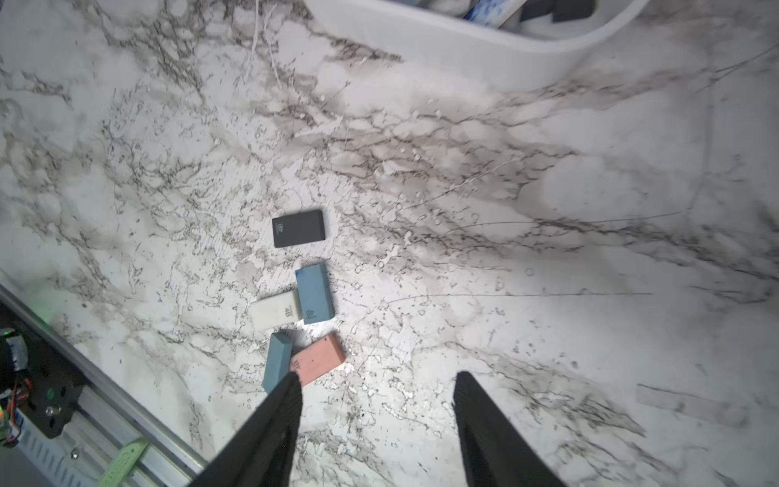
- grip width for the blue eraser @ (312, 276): 0.027 meters
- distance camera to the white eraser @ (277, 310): 0.239 meters
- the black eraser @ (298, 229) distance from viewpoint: 0.239 meters
